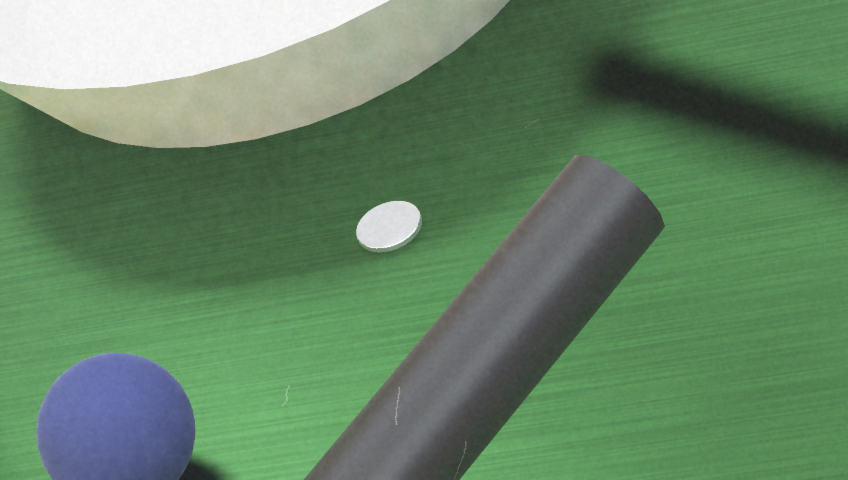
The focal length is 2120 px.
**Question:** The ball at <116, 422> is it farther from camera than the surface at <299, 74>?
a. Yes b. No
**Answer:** b.

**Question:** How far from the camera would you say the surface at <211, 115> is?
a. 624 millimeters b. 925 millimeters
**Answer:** a.

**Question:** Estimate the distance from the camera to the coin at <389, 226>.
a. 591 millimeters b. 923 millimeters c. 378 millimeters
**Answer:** a.

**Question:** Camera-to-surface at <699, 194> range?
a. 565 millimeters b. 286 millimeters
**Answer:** a.

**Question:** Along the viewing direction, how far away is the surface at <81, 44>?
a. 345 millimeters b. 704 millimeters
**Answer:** b.

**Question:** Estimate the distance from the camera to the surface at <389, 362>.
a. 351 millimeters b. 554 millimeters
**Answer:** b.

